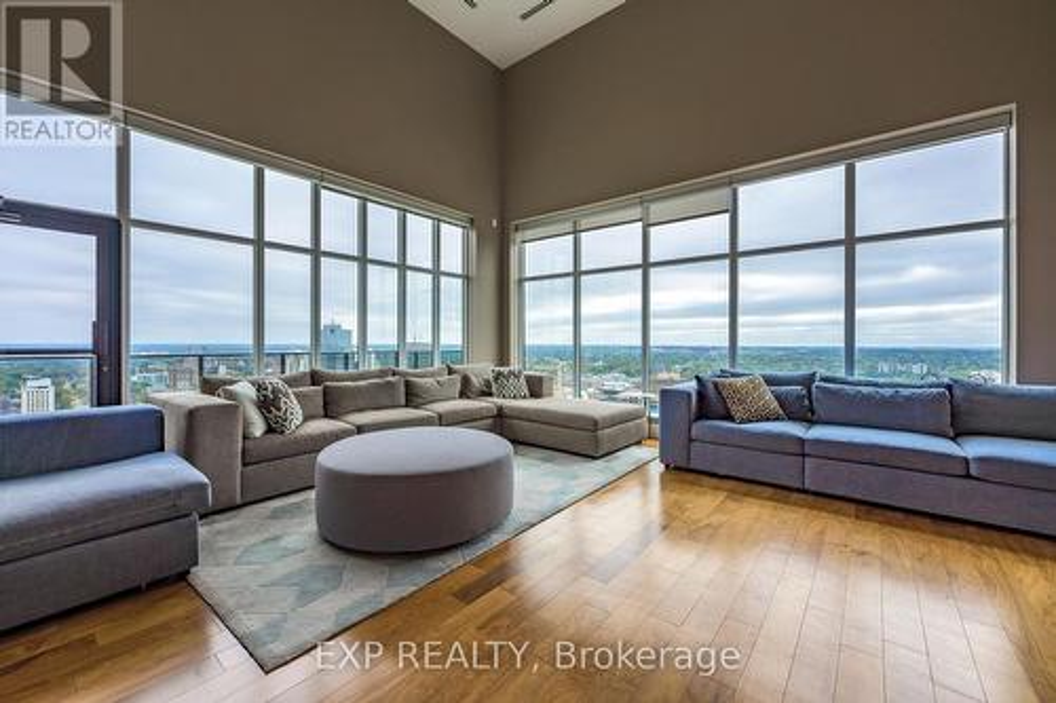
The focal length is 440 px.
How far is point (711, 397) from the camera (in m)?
3.871
